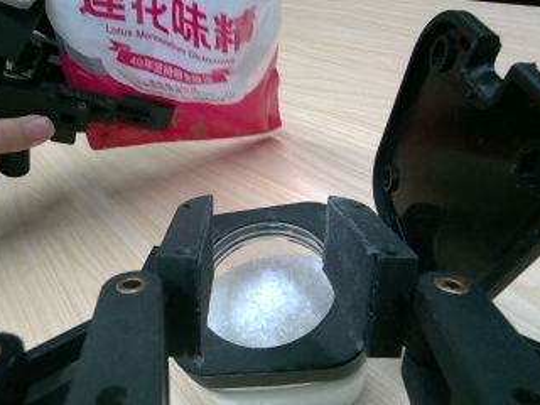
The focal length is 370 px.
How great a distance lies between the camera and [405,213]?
0.133 metres

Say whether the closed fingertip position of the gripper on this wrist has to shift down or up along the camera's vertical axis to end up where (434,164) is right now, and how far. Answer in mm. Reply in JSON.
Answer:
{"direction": "up", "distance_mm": 18}

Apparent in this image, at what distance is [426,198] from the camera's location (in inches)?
4.69

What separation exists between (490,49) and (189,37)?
0.163m

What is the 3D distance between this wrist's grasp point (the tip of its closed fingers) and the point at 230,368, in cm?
5.1

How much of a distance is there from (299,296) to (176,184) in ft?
0.645

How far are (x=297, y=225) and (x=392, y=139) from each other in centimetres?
5.1

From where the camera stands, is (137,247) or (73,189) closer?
(137,247)

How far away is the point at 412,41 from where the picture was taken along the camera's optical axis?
0.422 meters

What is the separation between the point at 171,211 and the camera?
29.4 centimetres

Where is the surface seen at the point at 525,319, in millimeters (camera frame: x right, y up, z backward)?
(133, -61, -202)

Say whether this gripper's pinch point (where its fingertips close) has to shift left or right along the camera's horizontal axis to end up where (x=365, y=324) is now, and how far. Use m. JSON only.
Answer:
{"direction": "right", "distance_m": 0.021}

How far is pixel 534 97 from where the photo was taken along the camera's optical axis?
74mm

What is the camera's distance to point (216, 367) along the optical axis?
12.2 cm

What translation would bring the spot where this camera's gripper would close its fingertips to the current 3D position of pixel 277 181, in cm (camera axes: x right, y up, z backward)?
(0.6, 2.4, -18.8)

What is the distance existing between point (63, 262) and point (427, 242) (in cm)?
26.8

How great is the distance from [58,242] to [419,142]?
0.930ft

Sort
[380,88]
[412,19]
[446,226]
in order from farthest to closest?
[412,19] > [380,88] > [446,226]

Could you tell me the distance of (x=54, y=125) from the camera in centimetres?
23.0

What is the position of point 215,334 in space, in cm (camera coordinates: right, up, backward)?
(-2.0, -4.8, -13.0)

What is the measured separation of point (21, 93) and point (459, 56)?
0.229 metres

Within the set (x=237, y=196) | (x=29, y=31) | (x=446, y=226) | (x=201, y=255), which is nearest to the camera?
(x=201, y=255)

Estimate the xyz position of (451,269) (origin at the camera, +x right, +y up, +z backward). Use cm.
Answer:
(4.3, -1.6, -9.2)

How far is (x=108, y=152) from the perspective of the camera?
0.366 metres

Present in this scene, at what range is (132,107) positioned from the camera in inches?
10.01

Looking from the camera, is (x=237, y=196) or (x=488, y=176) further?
(x=237, y=196)

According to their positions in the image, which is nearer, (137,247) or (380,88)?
(137,247)
